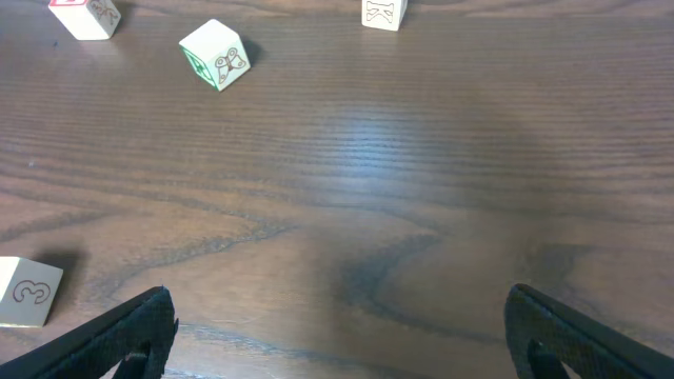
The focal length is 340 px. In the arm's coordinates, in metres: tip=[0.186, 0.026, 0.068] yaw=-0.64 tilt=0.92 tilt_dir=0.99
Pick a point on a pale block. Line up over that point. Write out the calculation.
Pale block: at (90, 17)
Spot straight below the gripper: (346, 337)
Gap right in the picture ~ -0.192 m
Gap up in the picture ~ 0.219 m
Picture right, in the arm's axes = (cos(yaw), sin(yaw)) = (cos(-0.64), sin(-0.64)) = (0.802, -0.597)
Picture up, in the arm's axes = (-sin(yaw), cos(yaw)) = (0.597, 0.802)
Move = gap right * picture right + gap up * picture up = -0.192 * (0.802, -0.597) + 0.219 * (0.597, 0.802) = (-0.023, 0.290) m
Goal = tip + move = (0.186, 0.026) + (-0.023, 0.290) = (0.163, 0.316) m
Length of the move = sqrt((-0.023)**2 + 0.290**2) = 0.291 m
Already lined up (within 0.02 m)? 0.291 >= 0.02, so no
